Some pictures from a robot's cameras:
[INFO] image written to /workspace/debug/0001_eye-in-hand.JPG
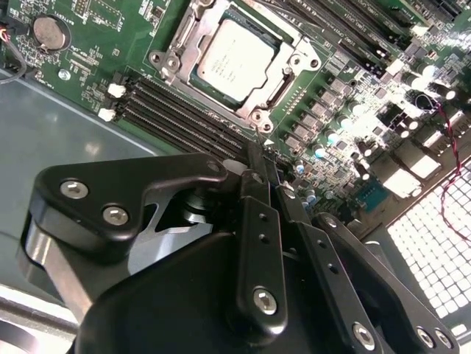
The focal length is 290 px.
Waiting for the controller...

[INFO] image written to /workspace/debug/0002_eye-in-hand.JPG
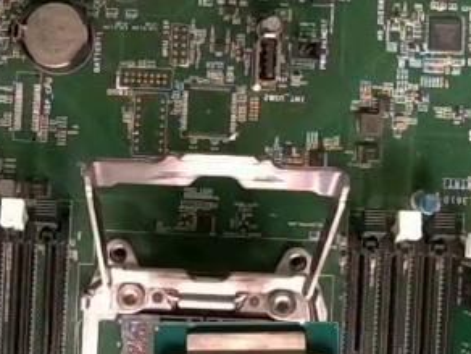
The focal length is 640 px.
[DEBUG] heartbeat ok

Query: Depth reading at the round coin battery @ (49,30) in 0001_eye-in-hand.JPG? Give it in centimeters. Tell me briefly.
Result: Maybe 18.9 centimeters.
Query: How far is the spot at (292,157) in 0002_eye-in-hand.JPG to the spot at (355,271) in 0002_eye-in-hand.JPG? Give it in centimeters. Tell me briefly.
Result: Estimated: 4.0 centimeters.
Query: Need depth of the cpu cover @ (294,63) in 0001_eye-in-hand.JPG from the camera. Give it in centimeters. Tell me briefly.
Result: 19.5 centimeters or so.
